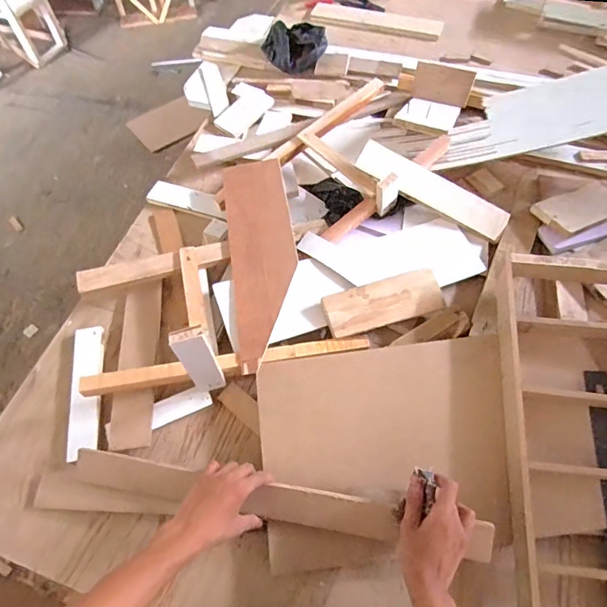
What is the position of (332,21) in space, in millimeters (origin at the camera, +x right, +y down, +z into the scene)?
(94, -906, 1369)

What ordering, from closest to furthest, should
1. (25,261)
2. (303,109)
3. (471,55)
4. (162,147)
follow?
(303,109)
(471,55)
(25,261)
(162,147)

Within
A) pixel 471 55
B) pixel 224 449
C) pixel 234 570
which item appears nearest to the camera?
pixel 234 570

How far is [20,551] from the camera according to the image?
25.53 inches

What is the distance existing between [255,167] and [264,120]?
0.25 meters

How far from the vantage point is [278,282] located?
2.609 feet

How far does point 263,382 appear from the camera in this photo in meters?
0.71

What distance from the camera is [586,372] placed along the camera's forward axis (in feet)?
2.25

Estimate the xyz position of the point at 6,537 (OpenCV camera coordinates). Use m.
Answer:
(-0.457, 0.360, 0.655)

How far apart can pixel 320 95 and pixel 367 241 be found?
0.50m

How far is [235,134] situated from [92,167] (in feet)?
4.23

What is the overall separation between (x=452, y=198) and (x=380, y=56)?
0.55 m

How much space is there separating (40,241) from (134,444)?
5.221ft

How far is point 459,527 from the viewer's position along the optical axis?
533 mm

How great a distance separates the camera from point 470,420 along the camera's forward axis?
0.69 metres

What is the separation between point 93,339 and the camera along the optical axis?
801 millimetres

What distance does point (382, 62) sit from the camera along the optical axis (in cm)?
116.2

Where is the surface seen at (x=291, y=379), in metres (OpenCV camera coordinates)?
(-0.020, 0.129, 0.722)

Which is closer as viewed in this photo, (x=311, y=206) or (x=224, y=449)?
(x=224, y=449)

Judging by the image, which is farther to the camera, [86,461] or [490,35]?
[490,35]

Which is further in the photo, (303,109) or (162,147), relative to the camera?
(162,147)

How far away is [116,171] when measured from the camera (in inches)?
80.83

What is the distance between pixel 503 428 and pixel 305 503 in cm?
32.7
